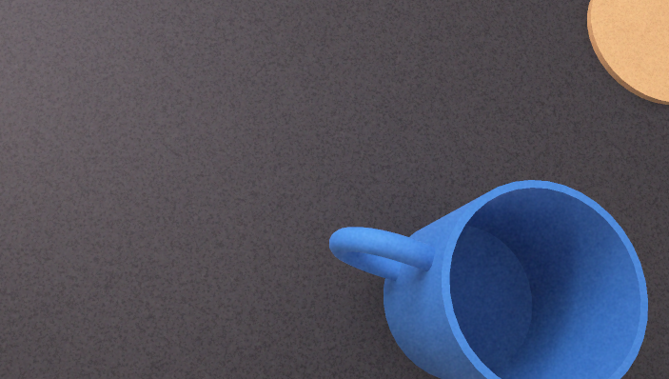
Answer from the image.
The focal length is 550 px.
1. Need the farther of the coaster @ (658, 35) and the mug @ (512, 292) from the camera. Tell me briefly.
The coaster sits farther back.
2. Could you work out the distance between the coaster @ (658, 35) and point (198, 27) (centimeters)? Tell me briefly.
I get 27.5 centimetres.
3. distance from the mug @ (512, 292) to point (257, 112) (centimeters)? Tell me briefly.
Estimated: 16.0 centimetres.
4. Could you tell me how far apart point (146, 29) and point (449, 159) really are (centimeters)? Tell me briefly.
The distance is about 17.5 centimetres.
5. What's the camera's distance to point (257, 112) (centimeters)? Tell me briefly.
28.6 centimetres or so.
